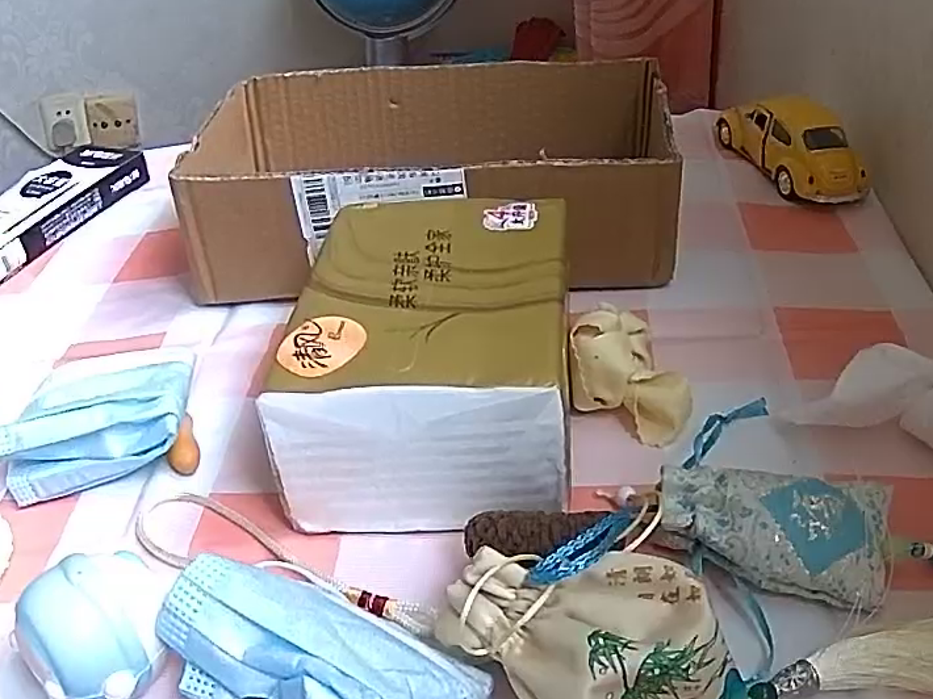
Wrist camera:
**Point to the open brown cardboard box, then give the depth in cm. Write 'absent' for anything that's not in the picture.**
(434, 118), 50.3 cm

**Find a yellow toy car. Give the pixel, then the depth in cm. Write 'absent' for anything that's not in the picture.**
(807, 149), 50.0 cm

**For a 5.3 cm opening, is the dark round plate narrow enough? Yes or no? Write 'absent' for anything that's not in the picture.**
absent

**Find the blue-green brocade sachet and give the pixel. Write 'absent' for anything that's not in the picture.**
(787, 534)

